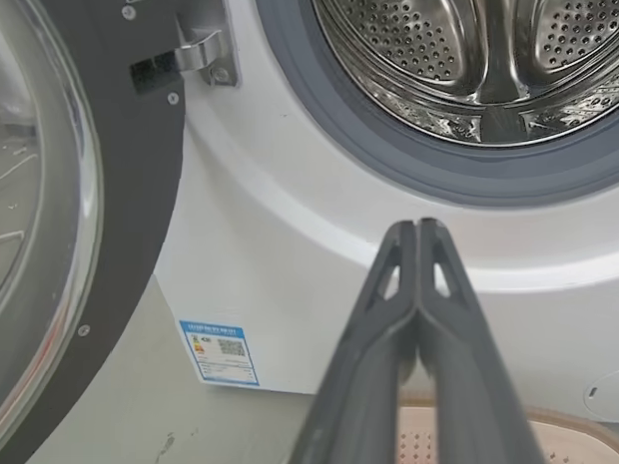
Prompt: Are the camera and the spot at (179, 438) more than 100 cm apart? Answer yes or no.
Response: No.

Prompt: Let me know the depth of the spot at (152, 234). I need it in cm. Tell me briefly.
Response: The depth of the spot at (152, 234) is 36.3 cm.

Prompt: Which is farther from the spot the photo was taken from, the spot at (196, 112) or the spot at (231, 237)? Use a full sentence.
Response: Of the spot at (196, 112) and the spot at (231, 237), the one sitting further away is the spot at (231, 237).

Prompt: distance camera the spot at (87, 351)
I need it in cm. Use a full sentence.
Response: The estimated depth of the spot at (87, 351) from the camera is 35.2 cm.

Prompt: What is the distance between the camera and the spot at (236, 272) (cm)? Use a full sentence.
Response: The camera sees the spot at (236, 272) at a depth of 49.6 cm.

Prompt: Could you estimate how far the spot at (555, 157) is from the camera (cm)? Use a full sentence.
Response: The range from the camera to the spot at (555, 157) is 38.0 cm.

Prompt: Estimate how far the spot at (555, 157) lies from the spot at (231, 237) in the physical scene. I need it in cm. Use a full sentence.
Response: The direct distance between the spot at (231, 237) and the spot at (555, 157) works out to 29.1 cm.

